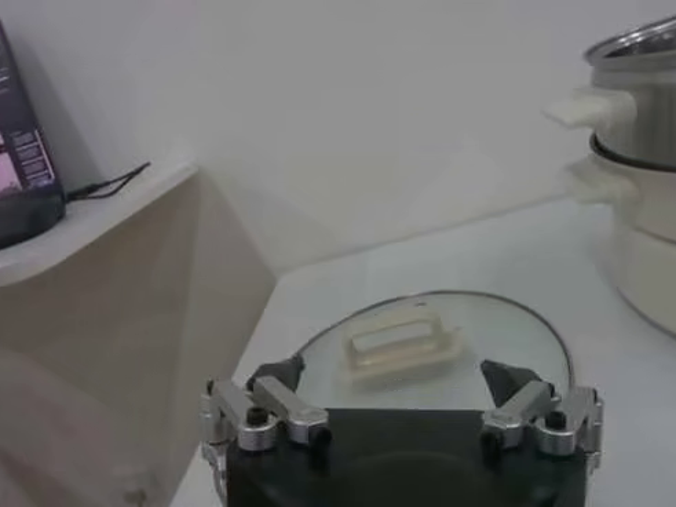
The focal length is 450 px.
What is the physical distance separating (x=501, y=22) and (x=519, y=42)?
0.034 metres

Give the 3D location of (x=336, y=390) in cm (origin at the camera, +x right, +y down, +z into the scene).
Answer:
(-0.1, 12.8, 42.6)

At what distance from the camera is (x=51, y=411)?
96.3cm

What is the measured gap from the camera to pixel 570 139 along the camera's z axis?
0.602 m

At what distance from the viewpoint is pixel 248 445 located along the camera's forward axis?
5.58 inches

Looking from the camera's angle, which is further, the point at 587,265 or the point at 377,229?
the point at 377,229

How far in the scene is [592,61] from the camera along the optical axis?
1.066 ft

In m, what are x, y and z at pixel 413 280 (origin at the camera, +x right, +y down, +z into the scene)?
(0.097, 0.034, 0.570)

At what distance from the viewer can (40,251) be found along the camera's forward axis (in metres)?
0.427

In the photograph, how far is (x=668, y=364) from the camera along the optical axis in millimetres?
320

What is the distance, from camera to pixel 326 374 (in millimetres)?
454

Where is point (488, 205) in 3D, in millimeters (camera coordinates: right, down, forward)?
(223, -71, 657)

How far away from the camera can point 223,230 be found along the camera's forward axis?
0.739 metres

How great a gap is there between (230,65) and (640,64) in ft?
1.703

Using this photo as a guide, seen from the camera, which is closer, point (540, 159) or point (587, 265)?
point (587, 265)

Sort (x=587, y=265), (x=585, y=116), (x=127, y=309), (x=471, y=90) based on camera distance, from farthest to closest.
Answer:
(x=127, y=309) → (x=471, y=90) → (x=587, y=265) → (x=585, y=116)

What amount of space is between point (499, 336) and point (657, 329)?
0.130 m

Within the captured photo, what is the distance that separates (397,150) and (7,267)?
0.465 meters

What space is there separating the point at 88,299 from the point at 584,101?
0.827 meters

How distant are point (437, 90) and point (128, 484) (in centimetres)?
103.1

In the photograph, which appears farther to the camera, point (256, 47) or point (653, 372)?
point (256, 47)

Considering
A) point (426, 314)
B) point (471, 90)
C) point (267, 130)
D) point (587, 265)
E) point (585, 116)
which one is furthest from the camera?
point (267, 130)

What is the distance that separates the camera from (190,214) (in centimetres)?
73.7
